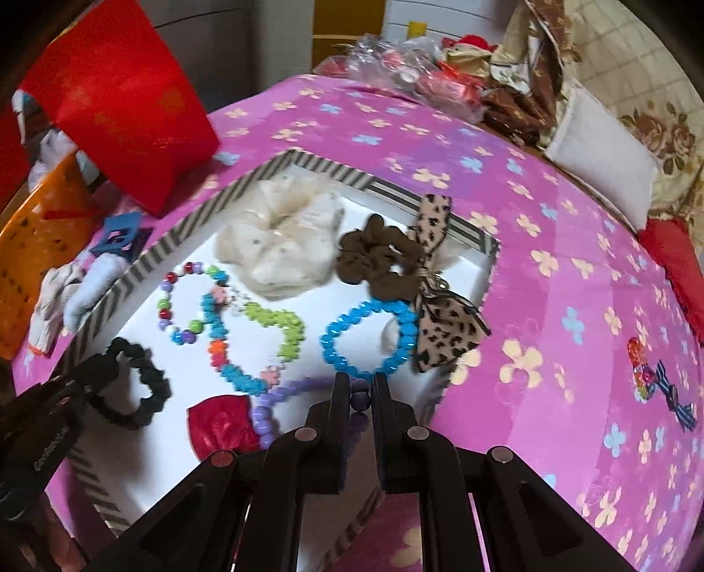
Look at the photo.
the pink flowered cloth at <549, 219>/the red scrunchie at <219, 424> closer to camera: red scrunchie
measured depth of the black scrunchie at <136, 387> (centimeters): 15
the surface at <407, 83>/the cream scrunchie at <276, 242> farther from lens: surface at <407, 83>
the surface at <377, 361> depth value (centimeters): 17
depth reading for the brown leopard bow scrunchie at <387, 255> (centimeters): 18
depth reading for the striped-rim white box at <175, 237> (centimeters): 18
